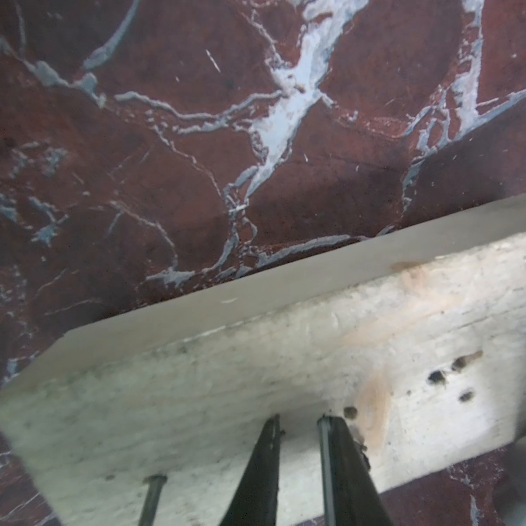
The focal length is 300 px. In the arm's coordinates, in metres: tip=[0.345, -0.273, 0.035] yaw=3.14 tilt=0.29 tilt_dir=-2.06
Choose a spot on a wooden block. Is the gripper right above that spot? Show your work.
Wooden block: at (387, 327)
Going straight down, the gripper lands at: (303, 425)
Offset right in the picture ≈ 0.027 m
Offset up in the picture ≈ 0.031 m
Picture right, in the arm's axes = (cos(yaw), sin(yaw)) = (cos(3.14), sin(3.14)) = (-1.000, 0.002)
Picture up, in the arm's axes = (-sin(yaw), cos(yaw)) = (-0.002, -1.000)
Move = offset right × picture right + offset up × picture up = 0.027 × (-1.000, 0.002) + 0.031 × (-0.002, -1.000) = (-0.027, -0.031) m
New position = tip + move = (0.345, -0.273) + (-0.027, -0.031) = (0.318, -0.304) m
Distance to move = √((-0.027)² + (-0.031)²) = 0.041 m
Lined up (within 0.02 m)? 0.041 ≥ 0.02, so no
